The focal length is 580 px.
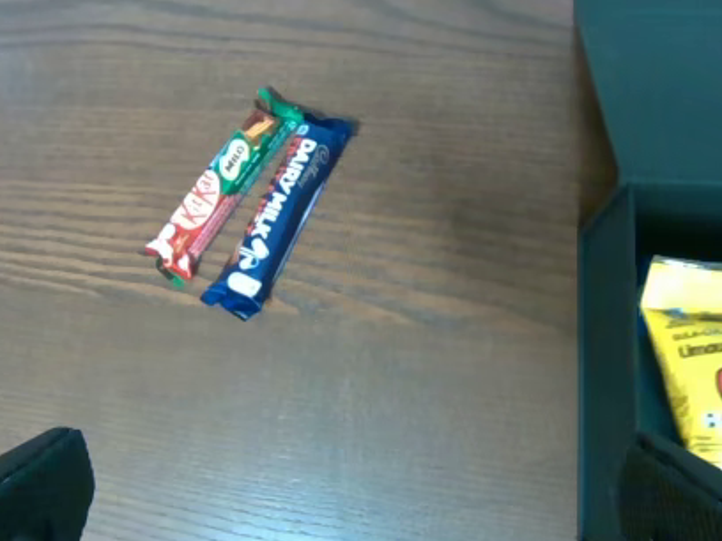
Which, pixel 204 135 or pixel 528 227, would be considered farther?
pixel 204 135

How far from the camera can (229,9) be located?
43.2 cm

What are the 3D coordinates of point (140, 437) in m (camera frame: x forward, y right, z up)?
(0.354, -0.137, -0.104)

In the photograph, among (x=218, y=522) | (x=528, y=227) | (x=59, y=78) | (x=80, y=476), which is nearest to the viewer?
(x=80, y=476)

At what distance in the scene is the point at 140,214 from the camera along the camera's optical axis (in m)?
0.393

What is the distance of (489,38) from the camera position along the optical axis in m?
0.403

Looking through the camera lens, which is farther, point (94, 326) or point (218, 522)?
point (94, 326)

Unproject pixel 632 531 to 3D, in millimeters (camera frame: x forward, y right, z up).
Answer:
(91, 43, -41)

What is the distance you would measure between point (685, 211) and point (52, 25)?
0.470 m

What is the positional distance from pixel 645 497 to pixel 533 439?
0.848ft

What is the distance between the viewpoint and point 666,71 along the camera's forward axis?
0.343 meters

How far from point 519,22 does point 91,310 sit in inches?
14.02

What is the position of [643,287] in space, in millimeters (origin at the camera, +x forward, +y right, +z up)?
(291, 141, -8)

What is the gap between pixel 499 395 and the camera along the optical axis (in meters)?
0.340

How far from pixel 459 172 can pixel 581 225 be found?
8.4 centimetres

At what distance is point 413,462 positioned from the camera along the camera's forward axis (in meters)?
0.335

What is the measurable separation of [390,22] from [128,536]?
38.3 centimetres

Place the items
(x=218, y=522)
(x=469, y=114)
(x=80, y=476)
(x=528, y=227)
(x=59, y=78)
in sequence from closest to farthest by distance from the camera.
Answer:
(x=80, y=476)
(x=218, y=522)
(x=528, y=227)
(x=469, y=114)
(x=59, y=78)

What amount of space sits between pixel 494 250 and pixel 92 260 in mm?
268

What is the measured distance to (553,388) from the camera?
0.338 metres

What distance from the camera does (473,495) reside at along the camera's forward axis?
1.075 feet

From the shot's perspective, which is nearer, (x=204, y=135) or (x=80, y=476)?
(x=80, y=476)

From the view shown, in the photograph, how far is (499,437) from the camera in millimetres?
334
